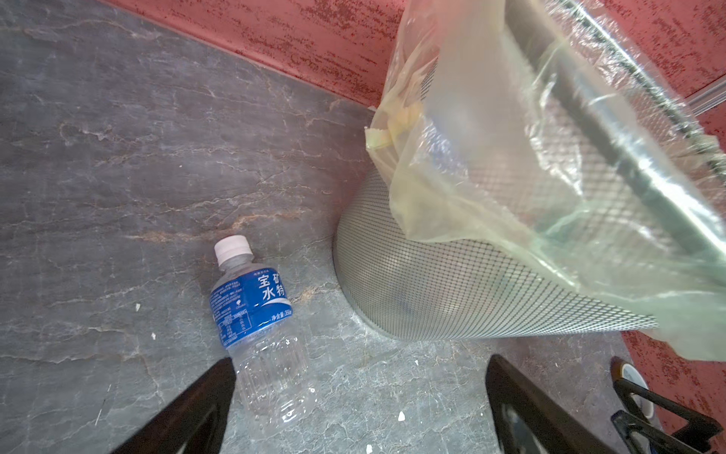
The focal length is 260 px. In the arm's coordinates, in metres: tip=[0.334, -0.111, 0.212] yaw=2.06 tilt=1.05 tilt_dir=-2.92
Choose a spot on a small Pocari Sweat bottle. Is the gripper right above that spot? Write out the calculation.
Small Pocari Sweat bottle: at (261, 336)
Where the gripper would land: (271, 380)
Gap right in the image ≈ -0.023 m
Gap up in the image ≈ 0.029 m
Image right, in the arm's axes = (cos(yaw), sin(yaw)) = (cos(2.06), sin(2.06)) = (-0.470, 0.883)
Image up, in the arm's axes = (-sin(yaw), cos(yaw)) = (-0.883, -0.470)
Move = gap right × image right + gap up × image up = -0.023 × (-0.470, 0.883) + 0.029 × (-0.883, -0.470) = (-0.015, -0.034) m
Goal = tip + move = (0.334, -0.111) + (-0.015, -0.034) = (0.319, -0.145) m
Length of the move = √((-0.015)² + (-0.034)²) = 0.037 m
Lined up (within 0.02 m)? 0.037 ≥ 0.02, so no
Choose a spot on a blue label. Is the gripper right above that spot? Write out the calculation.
Blue label: at (250, 303)
Where the gripper would land: (271, 380)
Gap right in the image ≈ -0.035 m
Gap up in the image ≈ 0.053 m
Image right, in the arm's axes = (cos(yaw), sin(yaw)) = (cos(2.06), sin(2.06)) = (-0.470, 0.883)
Image up, in the arm's axes = (-sin(yaw), cos(yaw)) = (-0.883, -0.470)
Move = gap right × image right + gap up × image up = -0.035 × (-0.470, 0.883) + 0.053 × (-0.883, -0.470) = (-0.030, -0.056) m
Goal = tip + move = (0.334, -0.111) + (-0.030, -0.056) = (0.304, -0.167) m
Length of the move = √((-0.030)² + (-0.056)²) = 0.064 m
Lined up (within 0.02 m)? 0.064 ≥ 0.02, so no
